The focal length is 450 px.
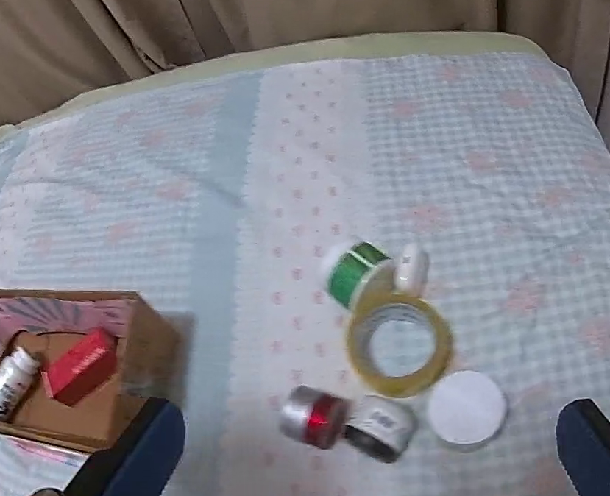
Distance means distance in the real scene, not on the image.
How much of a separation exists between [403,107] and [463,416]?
0.45 meters

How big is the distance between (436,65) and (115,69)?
73.2cm

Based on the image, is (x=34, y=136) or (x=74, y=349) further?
(x=34, y=136)

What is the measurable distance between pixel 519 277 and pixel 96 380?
491 mm

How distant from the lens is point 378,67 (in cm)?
69.8

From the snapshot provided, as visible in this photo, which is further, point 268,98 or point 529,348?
point 268,98

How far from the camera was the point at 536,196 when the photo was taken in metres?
0.50

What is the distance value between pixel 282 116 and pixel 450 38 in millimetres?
343

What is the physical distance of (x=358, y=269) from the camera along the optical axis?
428 millimetres

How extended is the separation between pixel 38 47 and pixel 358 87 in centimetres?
77.5

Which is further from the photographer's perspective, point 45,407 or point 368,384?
point 45,407

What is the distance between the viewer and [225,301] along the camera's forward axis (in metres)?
0.52

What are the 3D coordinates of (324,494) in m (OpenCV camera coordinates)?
(0.013, 0.225, 0.373)

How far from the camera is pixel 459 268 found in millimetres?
468

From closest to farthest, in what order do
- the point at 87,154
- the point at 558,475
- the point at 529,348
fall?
the point at 558,475
the point at 529,348
the point at 87,154

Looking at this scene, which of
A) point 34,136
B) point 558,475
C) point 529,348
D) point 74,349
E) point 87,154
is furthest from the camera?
point 34,136

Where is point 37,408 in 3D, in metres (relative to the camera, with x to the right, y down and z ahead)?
(-0.353, 0.197, 0.488)

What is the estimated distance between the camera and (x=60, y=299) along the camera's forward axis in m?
0.47

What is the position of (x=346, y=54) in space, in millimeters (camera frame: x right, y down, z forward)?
(66, -341, 745)

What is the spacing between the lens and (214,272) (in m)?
0.54

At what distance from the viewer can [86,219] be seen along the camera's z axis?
662 millimetres

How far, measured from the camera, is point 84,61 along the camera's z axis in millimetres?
924

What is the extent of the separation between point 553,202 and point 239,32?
72.4cm
